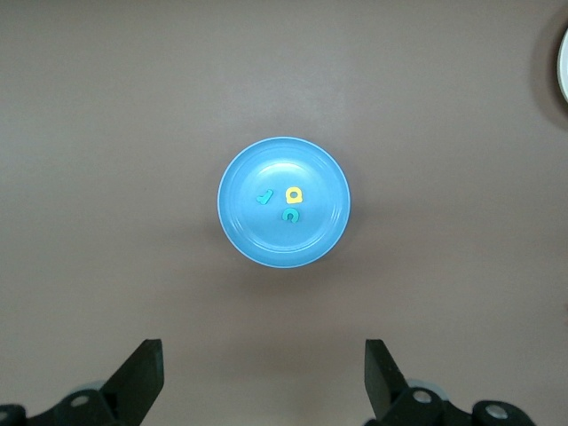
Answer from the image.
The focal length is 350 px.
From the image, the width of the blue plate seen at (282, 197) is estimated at 198 millimetres.
